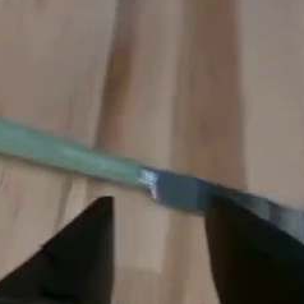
<question>Which one is closer up, the point at 229,53 or the knife @ 146,181? Answer in a sentence.</question>
<answer>Between the knife @ 146,181 and the point at 229,53, the nearer to the camera turns out to be the knife @ 146,181.</answer>
<question>What's the camera depth reading for the point at 222,36? Answer in a sentence.</question>
<answer>The distance between the camera and the point at 222,36 comes out to 28.9cm.</answer>
<question>Guess how far the point at 296,54 is from the lens. Answer in a sentence.</question>
<answer>Judging by eye, the point at 296,54 is 28.9cm from the camera.</answer>
